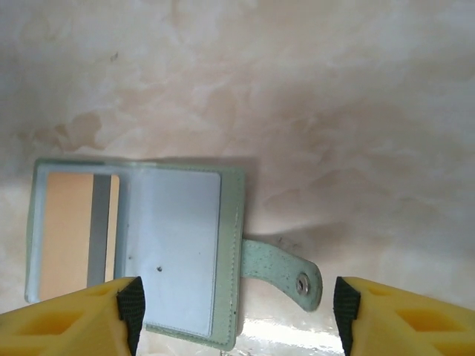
**Which side of the orange card seen at (67, 223) is the inner side, facing the metal snap, in the image, right or left?**
right

**On the horizontal interval spanning the centers of the orange card seen at (67, 223) and the metal snap, which end, left or right, is the orange card seen at (67, 223) at?**
left

